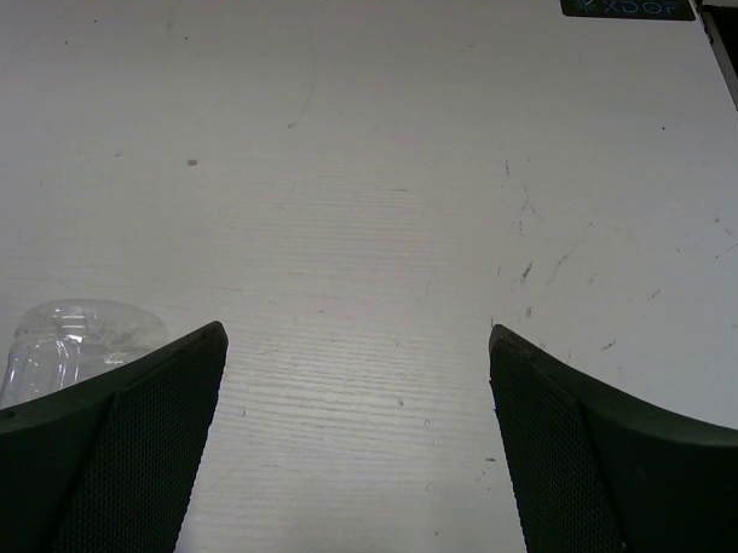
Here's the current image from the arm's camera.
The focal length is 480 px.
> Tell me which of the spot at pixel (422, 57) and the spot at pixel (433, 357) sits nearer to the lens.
Looks like the spot at pixel (433, 357).
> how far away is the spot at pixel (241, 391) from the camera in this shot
About 251 millimetres from the camera.
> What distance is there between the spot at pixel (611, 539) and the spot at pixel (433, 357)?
Straight line: 186 millimetres.
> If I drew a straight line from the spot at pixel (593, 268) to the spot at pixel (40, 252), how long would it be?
341 millimetres
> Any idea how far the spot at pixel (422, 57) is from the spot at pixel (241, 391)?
roughly 289 millimetres
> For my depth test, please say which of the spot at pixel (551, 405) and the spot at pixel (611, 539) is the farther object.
The spot at pixel (551, 405).
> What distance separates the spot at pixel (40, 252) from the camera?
Estimated at 297 millimetres.
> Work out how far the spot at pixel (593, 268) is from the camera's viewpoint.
282 millimetres.
